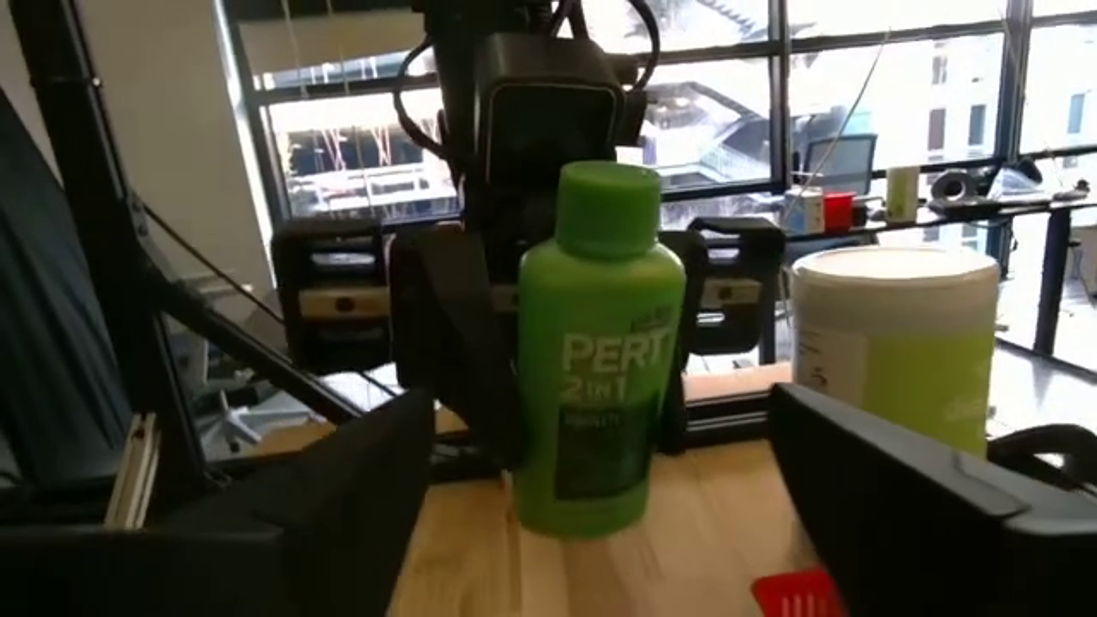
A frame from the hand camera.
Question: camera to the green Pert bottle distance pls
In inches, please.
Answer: It's about 4.5 in away.

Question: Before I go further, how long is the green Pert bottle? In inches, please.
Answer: I'd say 3.6 in.

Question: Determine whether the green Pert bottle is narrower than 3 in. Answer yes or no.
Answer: Yes

